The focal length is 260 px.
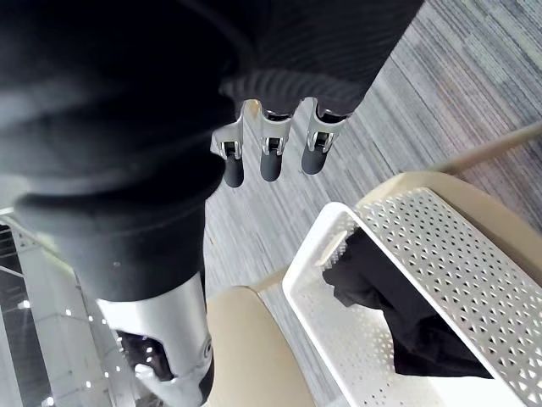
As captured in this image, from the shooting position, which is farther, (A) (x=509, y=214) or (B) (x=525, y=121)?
(B) (x=525, y=121)

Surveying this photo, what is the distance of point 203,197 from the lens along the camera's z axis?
0.058 meters

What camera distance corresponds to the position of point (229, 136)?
0.141 metres

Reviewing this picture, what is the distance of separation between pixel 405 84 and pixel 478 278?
607mm

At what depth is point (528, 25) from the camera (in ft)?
1.481

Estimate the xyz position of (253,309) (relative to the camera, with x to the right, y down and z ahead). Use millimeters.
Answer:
(-21, 219, 579)

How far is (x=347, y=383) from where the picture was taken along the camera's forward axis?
1.347ft

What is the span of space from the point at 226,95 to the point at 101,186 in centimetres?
3.0

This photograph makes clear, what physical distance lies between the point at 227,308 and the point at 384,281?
363 mm

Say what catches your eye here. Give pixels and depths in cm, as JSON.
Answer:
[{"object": "basket", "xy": [441, 263], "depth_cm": 27.5}]

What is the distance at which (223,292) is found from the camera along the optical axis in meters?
0.589

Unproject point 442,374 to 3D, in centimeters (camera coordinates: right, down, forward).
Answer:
(26.3, 23.7, 37.1)

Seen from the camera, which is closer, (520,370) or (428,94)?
(520,370)

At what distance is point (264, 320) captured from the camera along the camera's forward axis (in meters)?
0.573

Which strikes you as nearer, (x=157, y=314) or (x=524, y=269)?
(x=157, y=314)

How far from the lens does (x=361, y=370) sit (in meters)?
0.420

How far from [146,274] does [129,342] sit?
21 mm

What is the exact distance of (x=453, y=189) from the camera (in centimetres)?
34.9
